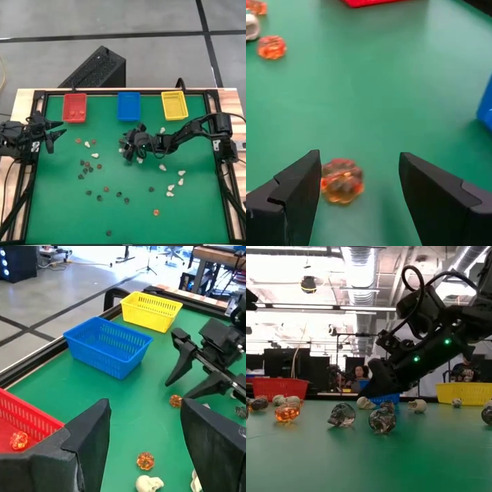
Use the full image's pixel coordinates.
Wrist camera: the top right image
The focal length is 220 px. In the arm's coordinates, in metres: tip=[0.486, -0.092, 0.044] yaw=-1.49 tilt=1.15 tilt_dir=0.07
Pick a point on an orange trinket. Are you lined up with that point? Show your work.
Orange trinket: at (341, 180)
Going straight down, the gripper lands at: (359, 174)
Error right in the image ≈ -0.009 m
Error up in the image ≈ -0.004 m
Image right, in the arm's axes = (cos(yaw), sin(yaw)) = (cos(-1.49), sin(-1.49)) = (0.081, -0.997)
Image up, in the arm's axes = (-sin(yaw), cos(yaw)) = (0.997, 0.081)
Move = error right × image right + error up × image up = -0.009 × (0.081, -0.997) + (-0.004) × (0.997, 0.081) = (-0.005, 0.009) m
New position = tip + move = (0.486, -0.092) + (-0.005, 0.009) = (0.481, -0.083) m
Length of the move = √((-0.005)² + 0.009²) = 0.010 m
Lined up (within 0.02 m)? 0.010 < 0.02, so yes
